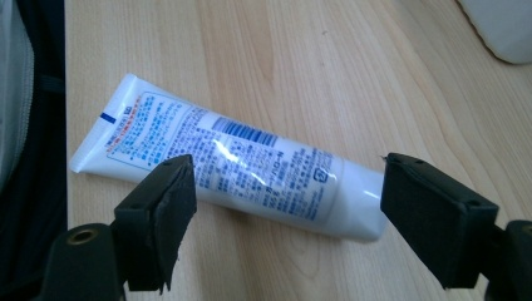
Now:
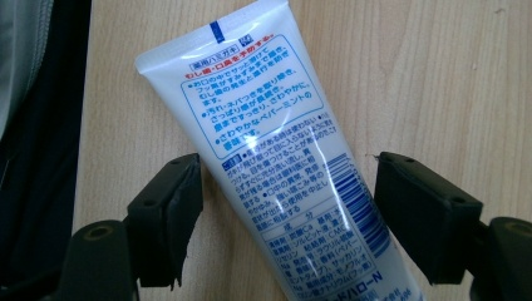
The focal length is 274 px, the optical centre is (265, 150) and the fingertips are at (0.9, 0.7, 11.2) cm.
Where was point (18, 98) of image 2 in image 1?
[4, 179]
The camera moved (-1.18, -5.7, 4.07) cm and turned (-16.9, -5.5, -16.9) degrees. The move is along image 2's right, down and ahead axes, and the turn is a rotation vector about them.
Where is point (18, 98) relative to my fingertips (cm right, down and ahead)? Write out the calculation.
Same point in image 1: (4, 179)
Lens distortion: small
Without the rotation = (4, 179) rotated by (16.9, 5.5, 16.9) degrees = (53, 28)
Disparity in y = 28 − 98 = -70 px
Pixels from centre = 28 − 150 = -122 px
Depth = (focal length × move down − pixels from centre × move ahead) ÷ disparity = (274 × (-5.7) − (-122) × 4.07) ÷ (-70) = (-1561.8 − (-496.54)) ÷ (-70) = -1065.26 ÷ (-70) = 15.2 cm
Right of the camera ≈ -13.9 cm
Down from the camera ≈ -2.9 cm
From the fingertips = (right, down, depth) − fingertips = (-13.9, -2.9, 15.2) − (0.9, 0.7, 11.2) = (-14.8, -3.6, 4.0) cm
Would the fingertips close on that exact spot? no
